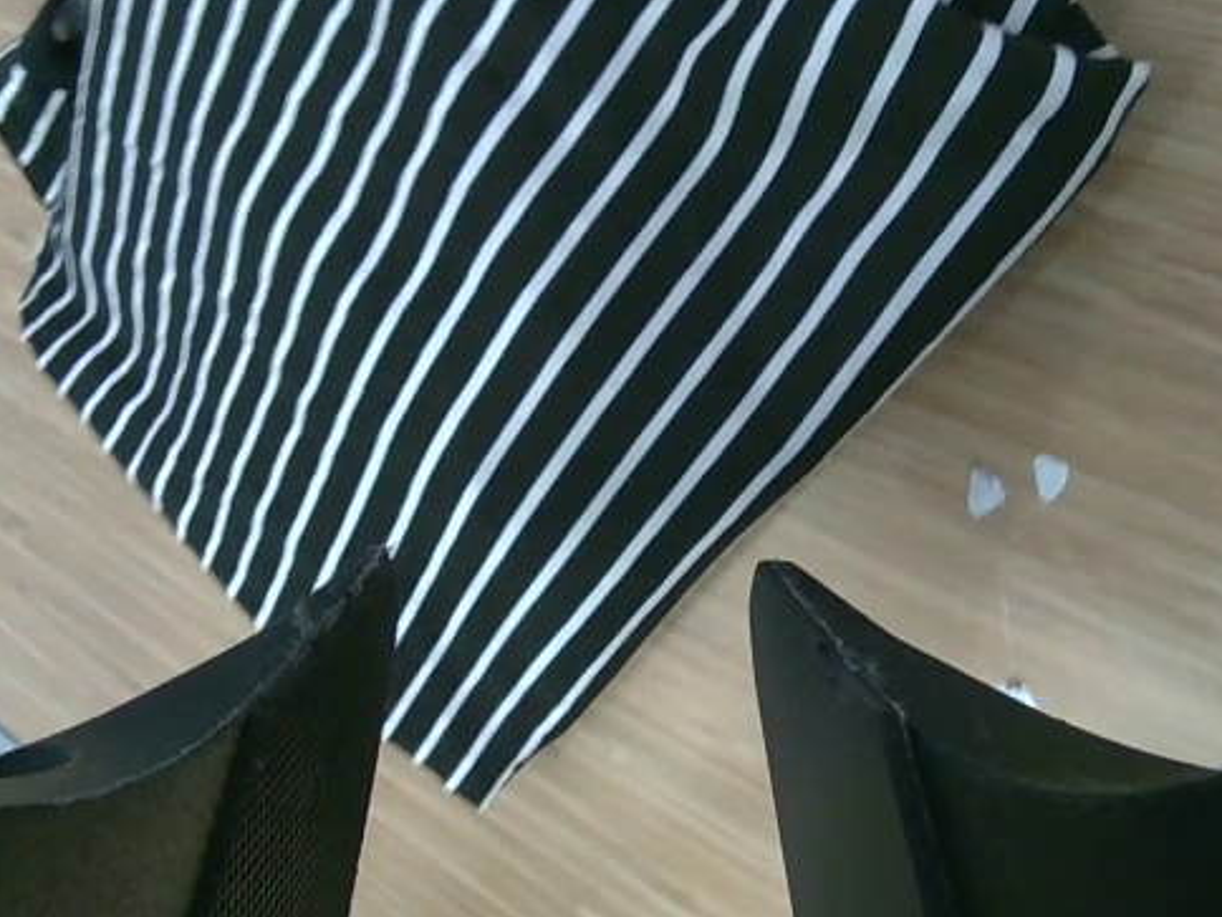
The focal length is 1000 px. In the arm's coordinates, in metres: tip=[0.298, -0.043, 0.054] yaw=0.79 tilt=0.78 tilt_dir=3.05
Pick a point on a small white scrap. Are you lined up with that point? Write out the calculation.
Small white scrap: pixel (985, 498)
Spot straight below the gripper: (674, 521)
Error right in the picture ≈ 0.048 m
Error up in the picture ≈ 0.008 m
Picture right, in the arm's axes = (cos(yaw), sin(yaw)) = (cos(0.79), sin(0.79)) = (0.704, 0.710)
Picture up, in the arm's axes = (-sin(yaw), cos(yaw)) = (-0.710, 0.704)
Move = error right × picture right + error up × picture up = 0.048 × (0.704, 0.710) + 0.008 × (-0.710, 0.704) = (0.028, 0.040) m
New position = tip + move = (0.298, -0.043) + (0.028, 0.040) = (0.326, -0.003) m
Distance to move = √(0.028² + 0.040²) = 0.049 m
Lined up (within 0.02 m)? 0.049 ≥ 0.02, so no
